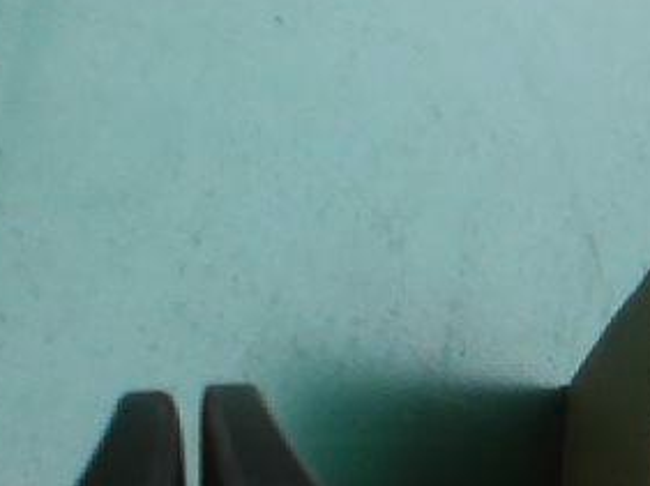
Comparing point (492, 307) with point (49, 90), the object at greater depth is point (492, 307).
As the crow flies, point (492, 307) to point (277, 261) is 3 inches.
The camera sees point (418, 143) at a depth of 15 inches.
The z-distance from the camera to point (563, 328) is 16 inches.
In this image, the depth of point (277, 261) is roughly 13 inches.
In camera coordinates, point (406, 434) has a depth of 14 inches.
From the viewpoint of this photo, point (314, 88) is 14 inches away.
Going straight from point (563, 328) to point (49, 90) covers 8 inches.
